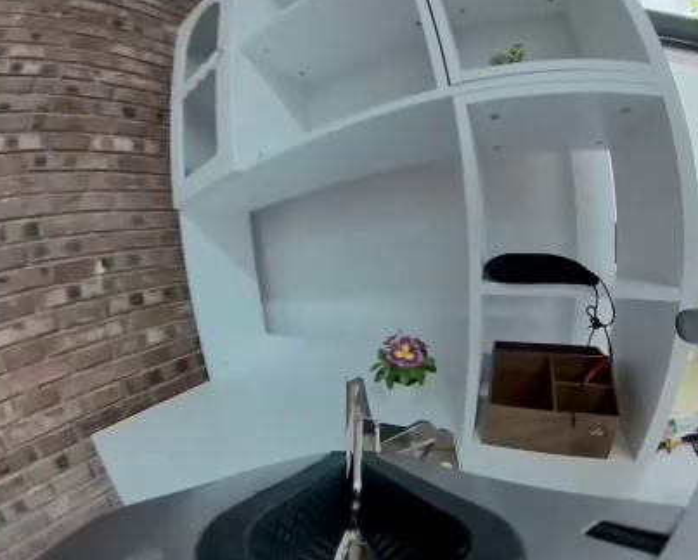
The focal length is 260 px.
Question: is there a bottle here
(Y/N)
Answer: N

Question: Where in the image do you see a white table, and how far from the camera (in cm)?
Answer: (253, 430), 41.7 centimeters

